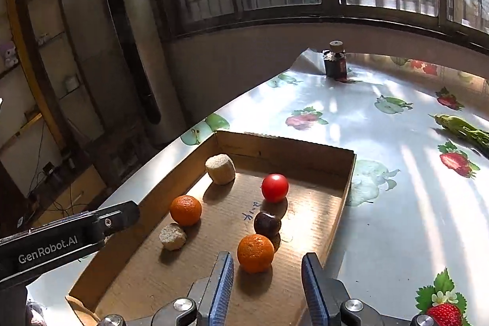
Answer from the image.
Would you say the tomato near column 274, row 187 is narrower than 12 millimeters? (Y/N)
N
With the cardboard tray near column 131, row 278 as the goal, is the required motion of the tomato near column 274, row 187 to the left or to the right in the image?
Left
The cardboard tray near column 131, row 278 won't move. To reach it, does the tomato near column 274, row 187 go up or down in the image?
Down
